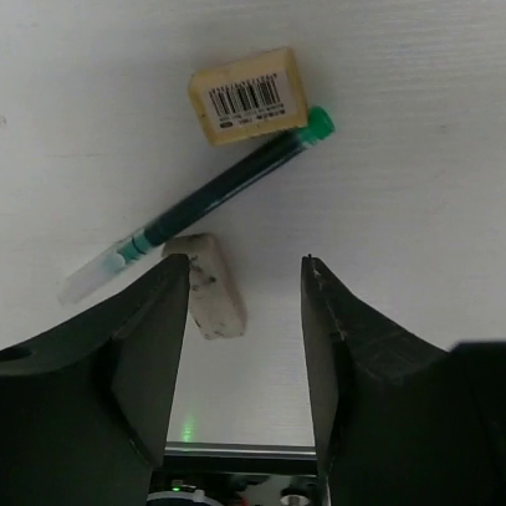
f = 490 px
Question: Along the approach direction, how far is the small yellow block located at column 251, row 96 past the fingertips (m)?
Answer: 0.036 m.

